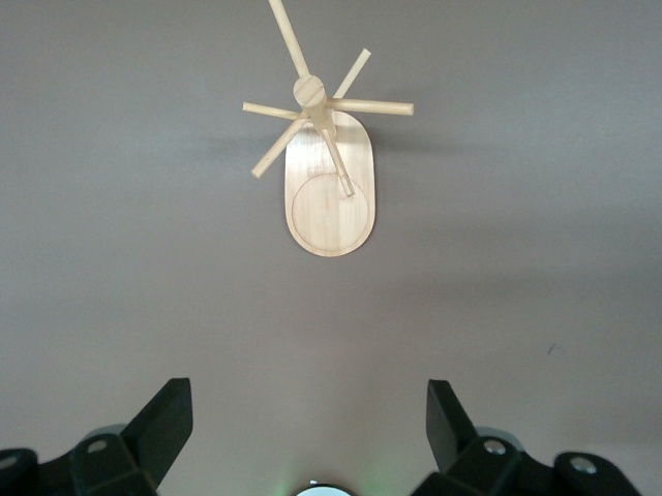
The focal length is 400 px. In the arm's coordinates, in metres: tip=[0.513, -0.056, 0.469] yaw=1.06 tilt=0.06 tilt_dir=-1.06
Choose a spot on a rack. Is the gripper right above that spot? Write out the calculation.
Rack: pixel (310, 97)
Where the gripper would land: (337, 250)
Offset right in the image ≈ -0.012 m
Offset up in the image ≈ 0.169 m
Image right, in the arm's axes = (cos(yaw), sin(yaw)) = (cos(1.06), sin(1.06)) = (0.489, 0.872)
Image up, in the arm's axes = (-sin(yaw), cos(yaw)) = (-0.872, 0.489)
Move = offset right × image right + offset up × image up = -0.012 × (0.489, 0.872) + 0.169 × (-0.872, 0.489) = (-0.153, 0.072) m
Goal = tip + move = (0.513, -0.056) + (-0.153, 0.072) = (0.360, 0.016) m
Length of the move = √((-0.153)² + 0.072²) = 0.169 m
Lined up (within 0.02 m)? 0.169 ≥ 0.02, so no
